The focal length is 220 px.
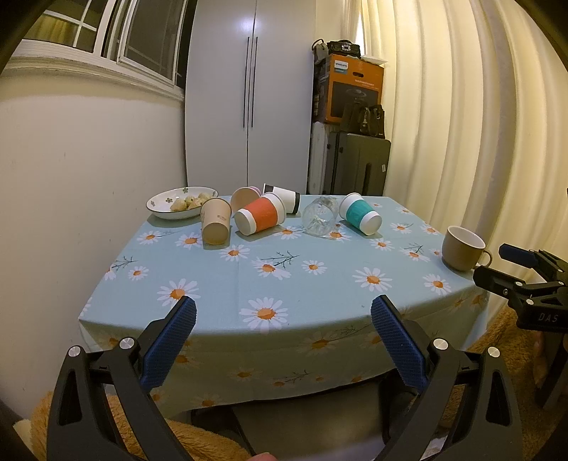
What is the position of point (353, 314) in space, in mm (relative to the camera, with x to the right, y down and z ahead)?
(91, 102, 269)

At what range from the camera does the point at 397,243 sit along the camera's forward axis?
17.70 inches

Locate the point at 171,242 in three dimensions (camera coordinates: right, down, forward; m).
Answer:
(-0.231, 0.011, 0.404)

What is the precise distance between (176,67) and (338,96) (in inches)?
47.10

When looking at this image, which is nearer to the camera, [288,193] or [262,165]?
[288,193]

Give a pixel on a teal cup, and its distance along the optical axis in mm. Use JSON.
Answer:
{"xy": [360, 214], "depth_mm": 464}

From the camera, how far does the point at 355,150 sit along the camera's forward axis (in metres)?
1.245

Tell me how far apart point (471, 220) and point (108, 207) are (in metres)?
1.513

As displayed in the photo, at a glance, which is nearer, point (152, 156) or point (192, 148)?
point (152, 156)

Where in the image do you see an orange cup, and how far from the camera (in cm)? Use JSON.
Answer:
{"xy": [260, 218], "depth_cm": 43.1}

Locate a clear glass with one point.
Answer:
(320, 215)

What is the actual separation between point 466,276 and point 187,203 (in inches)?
26.76

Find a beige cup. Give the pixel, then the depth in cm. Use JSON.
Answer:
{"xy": [215, 225], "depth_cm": 38.5}

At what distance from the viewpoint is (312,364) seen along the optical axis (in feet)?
0.975

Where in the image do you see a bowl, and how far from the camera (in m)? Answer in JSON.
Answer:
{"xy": [162, 204], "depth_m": 0.556}

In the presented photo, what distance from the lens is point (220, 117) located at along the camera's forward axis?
4.766 ft

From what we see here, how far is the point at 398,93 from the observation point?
1066mm

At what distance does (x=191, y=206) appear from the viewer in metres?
0.506

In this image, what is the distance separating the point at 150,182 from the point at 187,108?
77.7 centimetres

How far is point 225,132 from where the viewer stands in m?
1.516

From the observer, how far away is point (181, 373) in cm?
25.4

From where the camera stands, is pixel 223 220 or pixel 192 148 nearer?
pixel 223 220
